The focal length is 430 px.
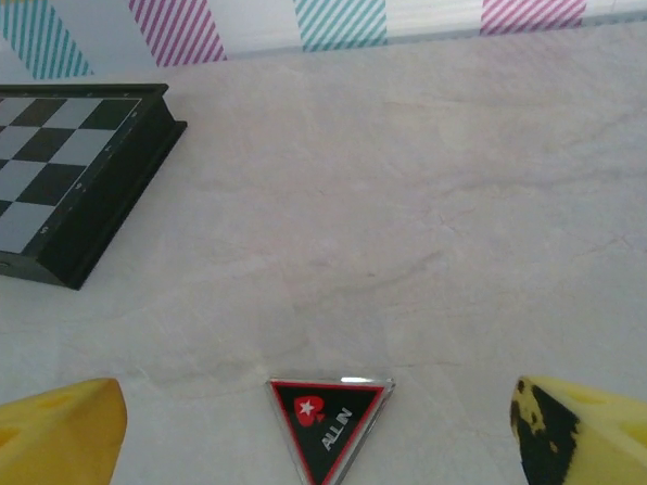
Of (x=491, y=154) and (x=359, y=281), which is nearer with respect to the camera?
(x=359, y=281)

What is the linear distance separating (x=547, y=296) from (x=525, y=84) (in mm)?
195

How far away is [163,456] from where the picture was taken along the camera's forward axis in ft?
0.705

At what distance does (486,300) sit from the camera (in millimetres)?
238

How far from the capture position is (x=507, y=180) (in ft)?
0.940

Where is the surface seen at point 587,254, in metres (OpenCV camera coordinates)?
(0.150, 0.007, 0.244)

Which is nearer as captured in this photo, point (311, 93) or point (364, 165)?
point (364, 165)

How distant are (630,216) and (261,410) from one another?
0.240 m

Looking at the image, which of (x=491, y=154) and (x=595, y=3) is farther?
(x=595, y=3)

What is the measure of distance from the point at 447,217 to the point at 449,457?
0.463ft

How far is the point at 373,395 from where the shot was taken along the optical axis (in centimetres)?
20.9

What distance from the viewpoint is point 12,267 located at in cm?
28.6

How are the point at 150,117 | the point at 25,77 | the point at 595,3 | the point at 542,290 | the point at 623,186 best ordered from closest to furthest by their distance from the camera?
the point at 542,290
the point at 623,186
the point at 150,117
the point at 595,3
the point at 25,77

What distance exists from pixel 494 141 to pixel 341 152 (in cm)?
11.2

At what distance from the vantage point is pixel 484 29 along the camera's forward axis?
408 mm

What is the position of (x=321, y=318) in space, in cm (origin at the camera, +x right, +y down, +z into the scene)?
(-0.1, 4.4, 24.7)

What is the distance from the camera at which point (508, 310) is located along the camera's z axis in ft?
0.762

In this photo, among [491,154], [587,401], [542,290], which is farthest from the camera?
[491,154]

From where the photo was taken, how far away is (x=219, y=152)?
35.5 centimetres

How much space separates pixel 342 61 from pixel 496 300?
0.277m

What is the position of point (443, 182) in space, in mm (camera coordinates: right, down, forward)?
(82, -41, 294)

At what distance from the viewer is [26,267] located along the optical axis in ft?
0.908

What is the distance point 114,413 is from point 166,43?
46.8cm
